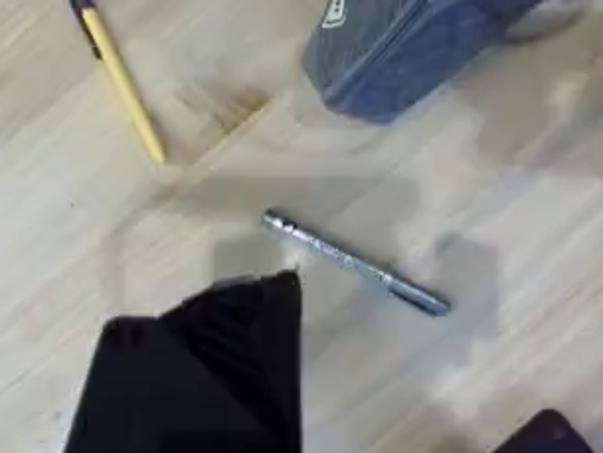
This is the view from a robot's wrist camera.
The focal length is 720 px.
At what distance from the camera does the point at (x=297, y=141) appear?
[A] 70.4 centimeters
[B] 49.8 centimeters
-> B
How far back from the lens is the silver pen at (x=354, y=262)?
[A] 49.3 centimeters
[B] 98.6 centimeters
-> A
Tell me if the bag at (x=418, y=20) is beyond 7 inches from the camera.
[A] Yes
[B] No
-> A
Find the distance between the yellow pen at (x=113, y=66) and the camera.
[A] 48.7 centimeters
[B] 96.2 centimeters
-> A
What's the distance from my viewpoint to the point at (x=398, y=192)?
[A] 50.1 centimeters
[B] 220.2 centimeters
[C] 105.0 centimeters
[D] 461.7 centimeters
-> A
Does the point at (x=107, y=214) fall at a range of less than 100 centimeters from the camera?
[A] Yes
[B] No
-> A
